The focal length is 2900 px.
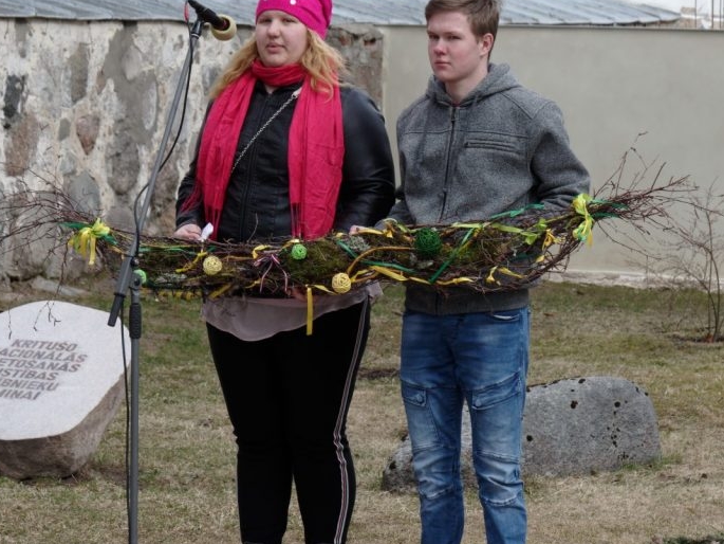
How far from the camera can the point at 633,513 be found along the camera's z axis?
10.9m

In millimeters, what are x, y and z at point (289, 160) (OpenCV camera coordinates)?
(-195, -299, 7773)

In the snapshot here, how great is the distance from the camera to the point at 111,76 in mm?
18800

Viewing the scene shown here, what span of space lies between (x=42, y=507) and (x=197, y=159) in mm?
2831

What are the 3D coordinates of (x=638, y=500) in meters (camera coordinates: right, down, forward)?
(1.07, 0.88, 11.24)

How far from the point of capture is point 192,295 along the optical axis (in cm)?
770

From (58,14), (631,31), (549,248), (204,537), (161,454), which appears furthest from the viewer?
(631,31)

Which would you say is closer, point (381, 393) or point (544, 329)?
point (381, 393)

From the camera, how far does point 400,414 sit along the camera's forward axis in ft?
46.4

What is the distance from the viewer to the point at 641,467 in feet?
39.9

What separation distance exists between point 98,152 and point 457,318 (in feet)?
37.4

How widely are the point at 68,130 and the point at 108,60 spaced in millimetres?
714

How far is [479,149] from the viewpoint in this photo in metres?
7.56

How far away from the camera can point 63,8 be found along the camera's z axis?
18.3 metres

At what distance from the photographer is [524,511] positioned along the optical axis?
25.1ft

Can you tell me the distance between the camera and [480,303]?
7.51 meters

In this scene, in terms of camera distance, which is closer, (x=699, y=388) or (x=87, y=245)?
(x=87, y=245)

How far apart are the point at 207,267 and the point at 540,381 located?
806 centimetres

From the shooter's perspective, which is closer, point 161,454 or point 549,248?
point 549,248

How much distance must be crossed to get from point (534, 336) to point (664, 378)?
2.50 metres

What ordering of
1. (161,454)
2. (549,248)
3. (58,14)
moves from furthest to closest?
(58,14)
(161,454)
(549,248)

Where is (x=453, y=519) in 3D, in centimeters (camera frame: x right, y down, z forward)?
(25, 66, 781)

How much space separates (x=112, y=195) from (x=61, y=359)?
7265 mm
